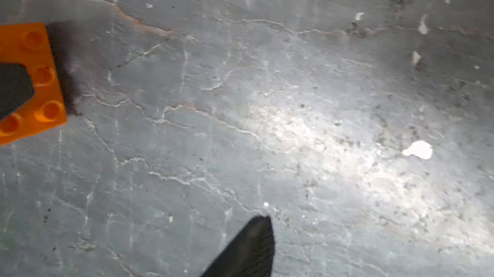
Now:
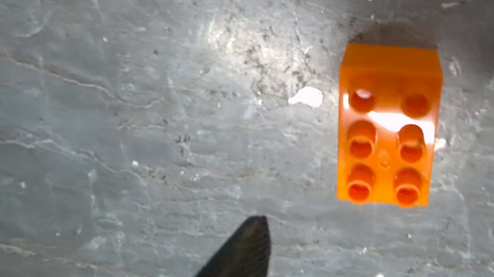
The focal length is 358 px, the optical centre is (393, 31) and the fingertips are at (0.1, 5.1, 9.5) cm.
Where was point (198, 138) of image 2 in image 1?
[322, 183]
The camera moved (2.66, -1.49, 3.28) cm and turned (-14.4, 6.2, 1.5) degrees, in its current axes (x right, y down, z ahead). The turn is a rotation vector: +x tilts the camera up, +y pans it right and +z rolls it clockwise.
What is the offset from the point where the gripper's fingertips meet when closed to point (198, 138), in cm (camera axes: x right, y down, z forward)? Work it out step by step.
Same point in image 1: (322, 183)
Lens distortion: small
Without the rotation = (322, 183) rotated by (14.4, -6.2, -1.5) degrees = (290, 90)
Parallax in x = 290 - 198 = 92 px
Pixels from centre = 290 - 393 = -103 px
Depth = (focal length * move right - pixels from centre * move ahead) / parallax = (358 * 2.66 - (-103) * 3.28) / 92 = (952.28 - (-337.84)) / 92 = 1290.12 / 92 = 14.0 cm
Right of the camera ~ -7.6 cm
Down from the camera ~ 3.9 cm
From the fingertips = (right, down, depth) - fingertips = (-7.6, 3.9, 14.0) - (0.1, 5.1, 9.5) = (-7.7, -1.2, 4.5) cm
Between the fingers? no
